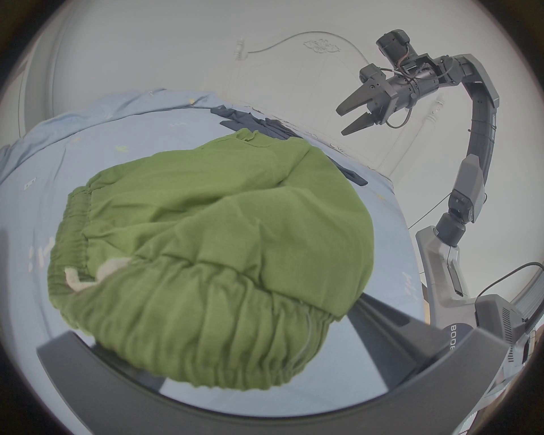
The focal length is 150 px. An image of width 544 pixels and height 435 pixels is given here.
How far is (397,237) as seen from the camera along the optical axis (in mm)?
257

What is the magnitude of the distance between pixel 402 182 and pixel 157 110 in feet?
3.81

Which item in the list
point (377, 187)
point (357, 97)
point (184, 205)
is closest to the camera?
point (184, 205)

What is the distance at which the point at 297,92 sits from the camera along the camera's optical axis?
715 mm

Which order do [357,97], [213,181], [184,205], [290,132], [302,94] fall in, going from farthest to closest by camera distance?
1. [302,94]
2. [290,132]
3. [357,97]
4. [213,181]
5. [184,205]

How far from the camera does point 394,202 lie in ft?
1.46

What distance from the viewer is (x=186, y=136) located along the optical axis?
284 millimetres

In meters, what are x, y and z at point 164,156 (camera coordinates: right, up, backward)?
(-0.140, 0.078, -0.155)

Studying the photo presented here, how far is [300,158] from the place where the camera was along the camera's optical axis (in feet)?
0.99

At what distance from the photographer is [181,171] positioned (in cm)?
13.2

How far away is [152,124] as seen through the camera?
296mm

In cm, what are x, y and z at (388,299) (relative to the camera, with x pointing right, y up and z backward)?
(14.4, -10.3, -13.7)

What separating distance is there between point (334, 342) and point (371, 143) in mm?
861

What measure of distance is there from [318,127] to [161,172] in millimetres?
872

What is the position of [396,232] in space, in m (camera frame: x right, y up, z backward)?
(0.285, -0.036, -0.273)

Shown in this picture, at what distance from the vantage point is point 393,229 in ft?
0.91

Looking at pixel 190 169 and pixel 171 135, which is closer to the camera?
pixel 190 169

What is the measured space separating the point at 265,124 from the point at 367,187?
46.4 cm

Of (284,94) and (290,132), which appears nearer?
(290,132)

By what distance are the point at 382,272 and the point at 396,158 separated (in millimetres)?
747

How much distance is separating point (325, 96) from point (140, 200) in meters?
0.95

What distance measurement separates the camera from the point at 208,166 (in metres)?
0.14

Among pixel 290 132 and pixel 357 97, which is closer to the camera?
pixel 357 97
